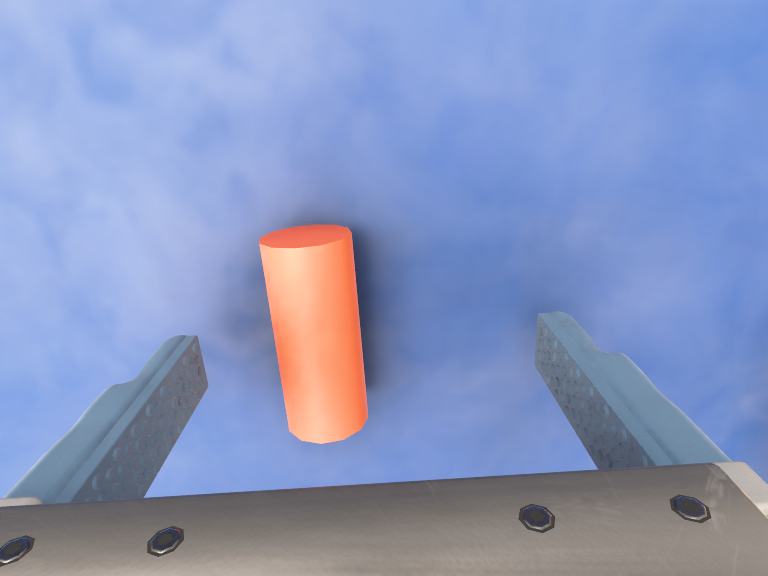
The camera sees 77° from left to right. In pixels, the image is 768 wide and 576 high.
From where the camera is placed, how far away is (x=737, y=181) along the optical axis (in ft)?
0.554

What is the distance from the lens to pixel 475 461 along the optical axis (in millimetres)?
209

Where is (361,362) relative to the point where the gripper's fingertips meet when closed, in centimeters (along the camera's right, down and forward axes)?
(-0.3, 0.5, 0.8)

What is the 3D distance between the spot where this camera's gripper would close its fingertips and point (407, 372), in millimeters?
36

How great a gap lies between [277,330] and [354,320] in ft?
0.083

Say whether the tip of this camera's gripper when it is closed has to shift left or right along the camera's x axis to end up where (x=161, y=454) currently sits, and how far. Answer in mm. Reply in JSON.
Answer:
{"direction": "left", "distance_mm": 54}

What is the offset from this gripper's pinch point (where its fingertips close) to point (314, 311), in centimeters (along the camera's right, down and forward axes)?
(-1.7, -1.3, -1.2)

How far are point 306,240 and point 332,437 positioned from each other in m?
0.069

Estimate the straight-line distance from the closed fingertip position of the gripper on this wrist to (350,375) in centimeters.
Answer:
1.1

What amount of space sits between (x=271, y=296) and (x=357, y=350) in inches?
1.36

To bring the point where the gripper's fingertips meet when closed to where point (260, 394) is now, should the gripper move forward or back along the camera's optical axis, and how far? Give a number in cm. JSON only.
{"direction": "forward", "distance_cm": 3.3}

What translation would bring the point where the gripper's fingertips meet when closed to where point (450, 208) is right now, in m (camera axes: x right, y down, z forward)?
(0.028, -0.049, 0.008)

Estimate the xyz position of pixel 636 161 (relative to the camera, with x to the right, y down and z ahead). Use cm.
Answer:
(8.6, -4.3, 16.6)

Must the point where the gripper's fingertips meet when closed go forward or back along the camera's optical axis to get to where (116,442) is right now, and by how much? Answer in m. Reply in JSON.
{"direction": "back", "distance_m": 0.054}

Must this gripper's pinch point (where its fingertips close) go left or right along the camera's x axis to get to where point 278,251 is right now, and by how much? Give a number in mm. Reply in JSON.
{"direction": "left", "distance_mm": 27}

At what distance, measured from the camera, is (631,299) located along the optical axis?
0.603 feet

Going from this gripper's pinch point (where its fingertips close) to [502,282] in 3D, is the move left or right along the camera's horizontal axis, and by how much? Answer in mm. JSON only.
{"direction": "right", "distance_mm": 49}

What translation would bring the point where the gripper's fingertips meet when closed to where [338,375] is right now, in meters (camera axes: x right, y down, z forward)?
(-0.010, 0.008, -0.002)

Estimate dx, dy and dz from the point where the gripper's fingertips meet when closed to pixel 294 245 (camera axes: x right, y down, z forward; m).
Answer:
(-0.022, -0.034, -0.016)

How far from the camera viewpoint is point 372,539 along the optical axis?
6.4 centimetres
